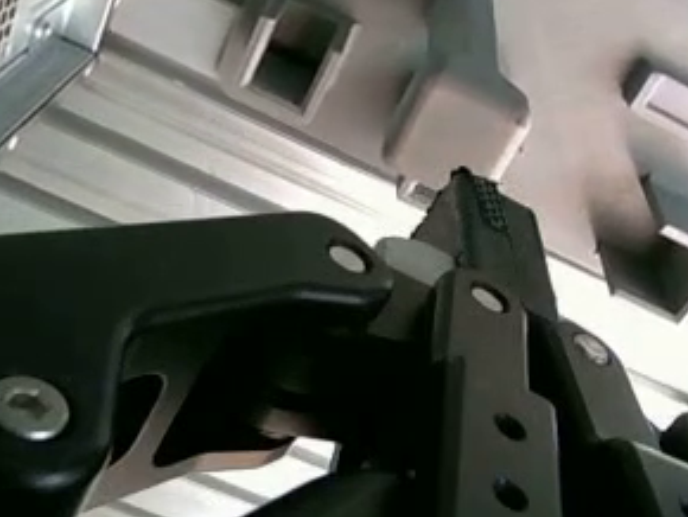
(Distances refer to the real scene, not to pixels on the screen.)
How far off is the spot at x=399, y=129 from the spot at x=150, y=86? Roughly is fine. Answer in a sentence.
From the spot at x=150, y=86 to the spot at x=399, y=129 it is 7 in.
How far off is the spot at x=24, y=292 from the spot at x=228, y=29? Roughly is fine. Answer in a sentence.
From the spot at x=228, y=29 to the spot at x=24, y=292 it is 12 in.
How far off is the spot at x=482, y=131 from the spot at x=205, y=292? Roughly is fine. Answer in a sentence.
From the spot at x=205, y=292 to the spot at x=482, y=131 it is 5 in.
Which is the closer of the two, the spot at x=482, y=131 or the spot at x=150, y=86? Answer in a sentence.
Between the spot at x=482, y=131 and the spot at x=150, y=86, the lens is nearest to the spot at x=482, y=131.
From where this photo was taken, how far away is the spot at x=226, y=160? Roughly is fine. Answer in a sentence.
The spot at x=226, y=160 lies at roughly 16 in from the camera.
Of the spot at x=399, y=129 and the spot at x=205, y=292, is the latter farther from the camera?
no
